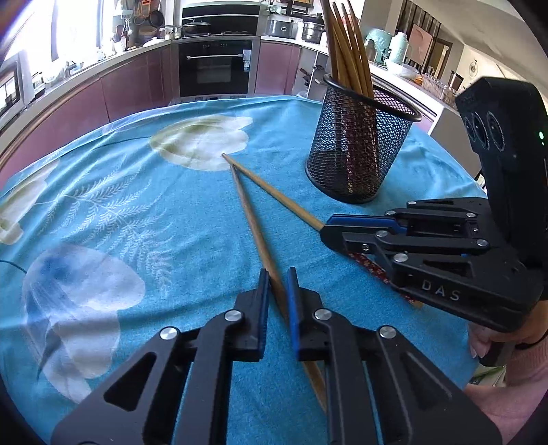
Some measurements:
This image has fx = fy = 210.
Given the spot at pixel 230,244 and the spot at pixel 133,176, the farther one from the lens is the spot at pixel 133,176.
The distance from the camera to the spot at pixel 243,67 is 1754 mm.
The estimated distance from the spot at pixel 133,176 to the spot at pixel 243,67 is 2227 mm.
